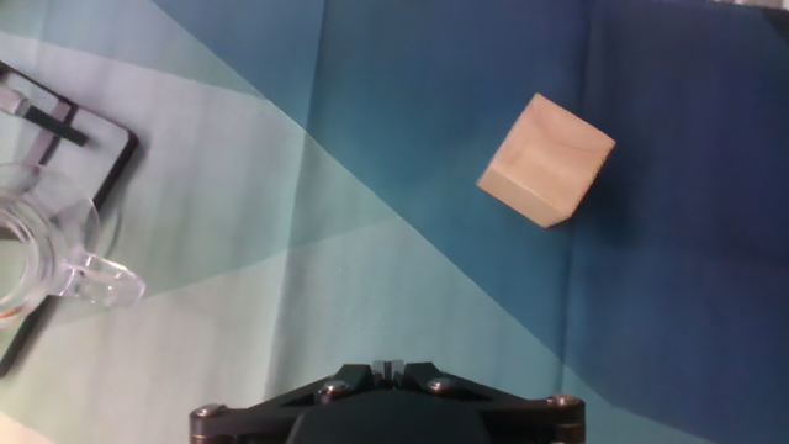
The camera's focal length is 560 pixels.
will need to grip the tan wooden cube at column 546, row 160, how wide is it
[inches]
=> roughly 2.4 inches
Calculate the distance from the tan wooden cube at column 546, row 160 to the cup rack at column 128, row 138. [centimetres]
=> I get 29.7 centimetres.
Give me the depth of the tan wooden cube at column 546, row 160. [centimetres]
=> Roughly 35.9 centimetres.
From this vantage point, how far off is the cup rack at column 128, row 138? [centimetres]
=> Estimated at 40.8 centimetres.
